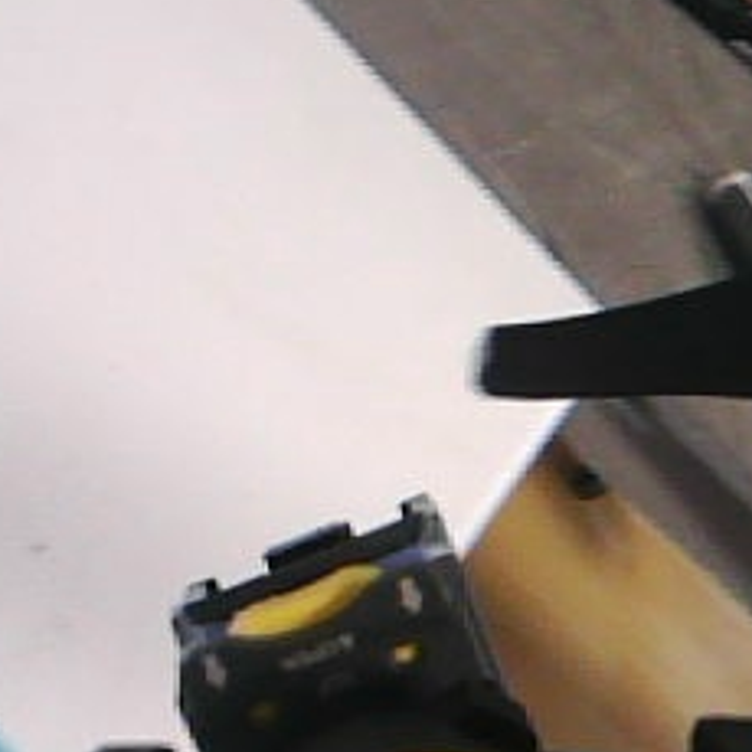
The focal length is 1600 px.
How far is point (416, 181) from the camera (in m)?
0.978
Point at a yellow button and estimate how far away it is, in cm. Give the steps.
Location: (302, 609)
Edges: (236, 634), (378, 577)
Size in the image = sqrt((378 - 236)^2 + (634 - 577)^2) = 153 px
Real size ≈ 1.3 cm
Depth = focal length * real size / size in the image = 1600 * 1.3 / 153 = 13.6 cm
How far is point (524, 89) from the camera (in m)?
1.143
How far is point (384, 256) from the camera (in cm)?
91.5
